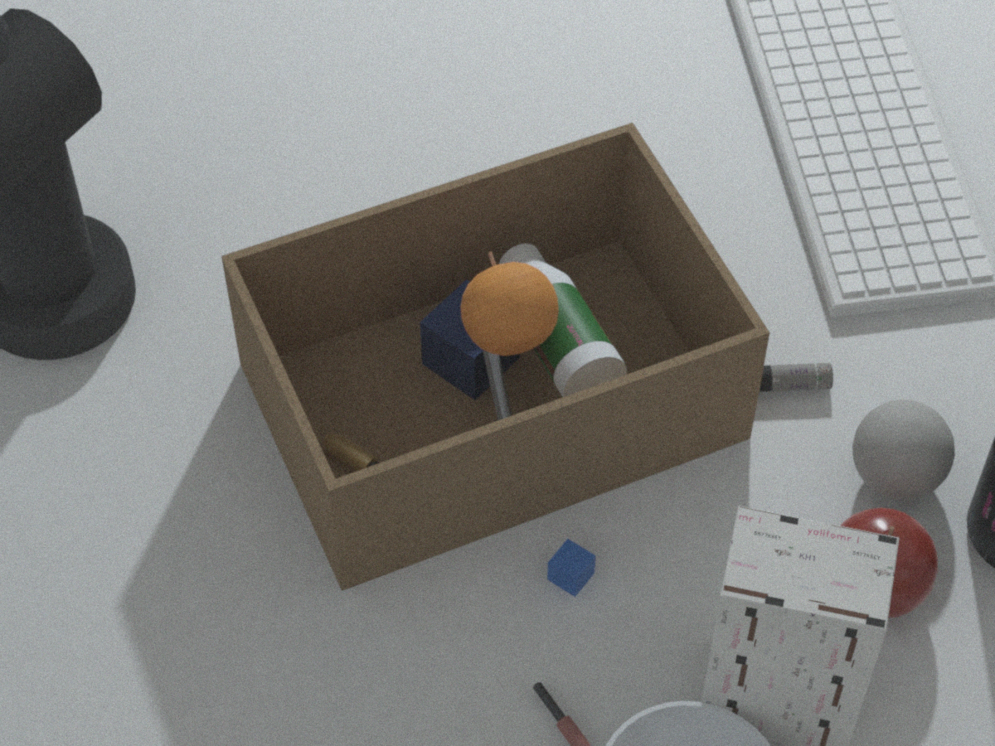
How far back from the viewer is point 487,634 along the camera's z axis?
1267 mm

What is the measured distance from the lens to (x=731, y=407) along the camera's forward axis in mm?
1313

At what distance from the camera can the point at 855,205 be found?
4.790ft

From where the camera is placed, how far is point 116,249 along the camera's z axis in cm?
141.1

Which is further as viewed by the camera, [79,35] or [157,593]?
[79,35]

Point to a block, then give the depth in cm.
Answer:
[571, 567], 127.1 cm

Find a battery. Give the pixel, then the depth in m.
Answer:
(797, 377), 1.367 m

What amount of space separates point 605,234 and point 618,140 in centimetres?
9.8

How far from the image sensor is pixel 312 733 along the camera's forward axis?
4.022 ft

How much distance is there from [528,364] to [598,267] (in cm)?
10.2

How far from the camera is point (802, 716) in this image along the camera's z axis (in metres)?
1.186

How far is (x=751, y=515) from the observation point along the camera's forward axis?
1.128 metres

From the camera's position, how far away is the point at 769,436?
1358mm

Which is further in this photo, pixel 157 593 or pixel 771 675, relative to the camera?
pixel 157 593

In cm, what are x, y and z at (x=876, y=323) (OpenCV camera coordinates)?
(27.2, -3.5, 141.6)

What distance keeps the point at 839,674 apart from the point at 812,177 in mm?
468

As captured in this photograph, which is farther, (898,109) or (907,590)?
(898,109)

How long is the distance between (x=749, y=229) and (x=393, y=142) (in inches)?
11.07

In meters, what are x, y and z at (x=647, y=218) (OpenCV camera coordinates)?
(0.105, -0.108, 1.386)
